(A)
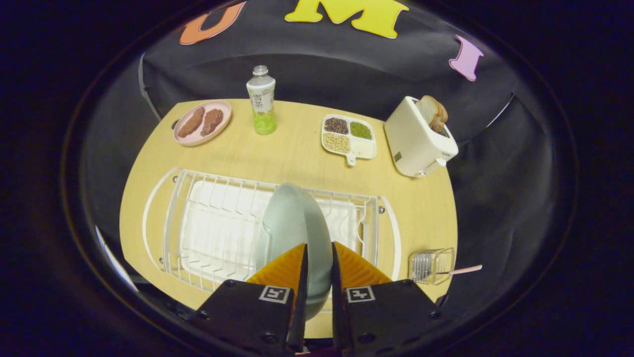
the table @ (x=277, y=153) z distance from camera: 39.9 cm.
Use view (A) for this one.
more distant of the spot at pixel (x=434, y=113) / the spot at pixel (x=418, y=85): The spot at pixel (x=418, y=85).
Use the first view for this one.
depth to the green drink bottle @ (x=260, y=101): 31.2 cm.
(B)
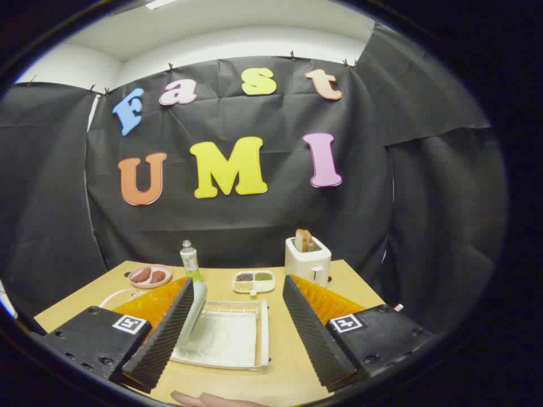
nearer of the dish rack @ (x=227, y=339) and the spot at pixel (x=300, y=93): The dish rack @ (x=227, y=339).
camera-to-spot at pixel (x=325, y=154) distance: 86.3 cm.
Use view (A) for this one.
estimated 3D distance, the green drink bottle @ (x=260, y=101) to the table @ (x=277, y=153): 16.2 cm.
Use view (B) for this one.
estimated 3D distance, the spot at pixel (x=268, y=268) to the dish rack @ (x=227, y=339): 47.7 cm.
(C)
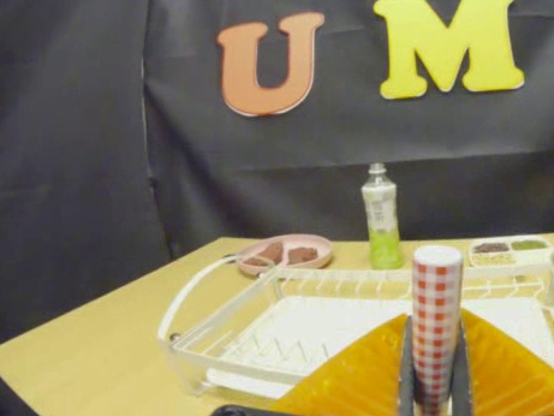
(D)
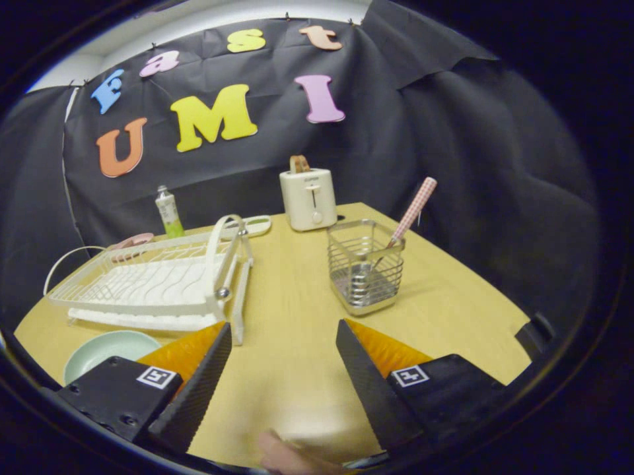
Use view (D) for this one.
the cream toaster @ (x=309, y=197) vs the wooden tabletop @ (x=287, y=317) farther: The cream toaster.
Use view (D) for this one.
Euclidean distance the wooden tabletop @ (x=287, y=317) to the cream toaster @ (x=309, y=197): 34.6 cm.
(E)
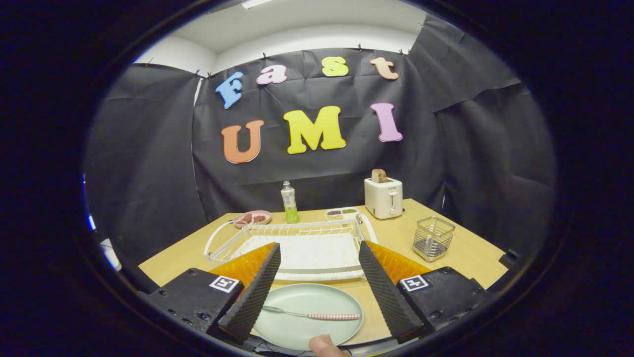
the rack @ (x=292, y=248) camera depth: 45.8 cm.
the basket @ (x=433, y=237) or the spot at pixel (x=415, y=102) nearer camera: The basket @ (x=433, y=237).
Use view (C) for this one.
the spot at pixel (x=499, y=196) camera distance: 79.2 cm.
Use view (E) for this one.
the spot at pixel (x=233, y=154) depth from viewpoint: 93.5 cm.
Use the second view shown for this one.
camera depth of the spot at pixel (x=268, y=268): 78.5 cm.
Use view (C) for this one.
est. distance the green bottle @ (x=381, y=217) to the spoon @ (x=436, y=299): 59.3 cm.
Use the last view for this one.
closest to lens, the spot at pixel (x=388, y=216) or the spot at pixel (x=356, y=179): The spot at pixel (x=388, y=216).
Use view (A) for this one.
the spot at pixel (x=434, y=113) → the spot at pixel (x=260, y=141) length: 48.7 cm.
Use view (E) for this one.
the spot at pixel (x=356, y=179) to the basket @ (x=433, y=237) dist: 68.3 cm.
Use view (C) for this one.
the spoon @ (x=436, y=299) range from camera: 9.6 cm.
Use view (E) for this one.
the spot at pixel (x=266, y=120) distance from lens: 92.0 cm.
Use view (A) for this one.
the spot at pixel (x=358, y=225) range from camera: 35.5 cm.
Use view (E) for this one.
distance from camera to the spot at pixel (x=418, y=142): 90.3 cm.
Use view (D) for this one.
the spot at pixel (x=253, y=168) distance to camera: 77.5 cm.
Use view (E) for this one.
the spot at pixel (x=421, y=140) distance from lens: 89.3 cm.
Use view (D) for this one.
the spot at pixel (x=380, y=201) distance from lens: 93.7 cm.
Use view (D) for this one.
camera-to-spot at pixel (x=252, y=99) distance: 67.5 cm.
